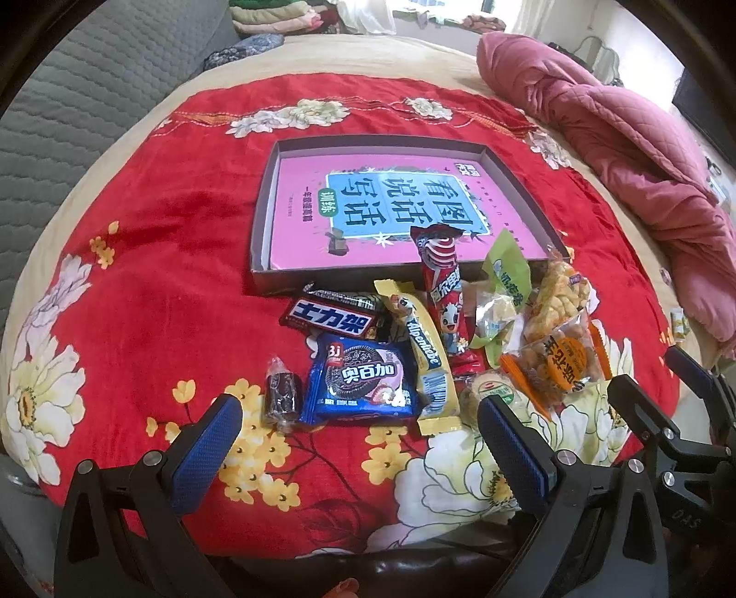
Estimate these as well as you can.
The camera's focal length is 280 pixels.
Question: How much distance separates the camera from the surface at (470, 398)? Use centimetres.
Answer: Roughly 18.0 cm

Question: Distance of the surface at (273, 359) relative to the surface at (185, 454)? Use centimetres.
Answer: Roughly 12.1 cm

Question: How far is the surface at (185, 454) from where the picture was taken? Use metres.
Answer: Roughly 0.065 m

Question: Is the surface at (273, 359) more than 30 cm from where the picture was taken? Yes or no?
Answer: No

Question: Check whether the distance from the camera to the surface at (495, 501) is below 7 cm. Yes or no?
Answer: No

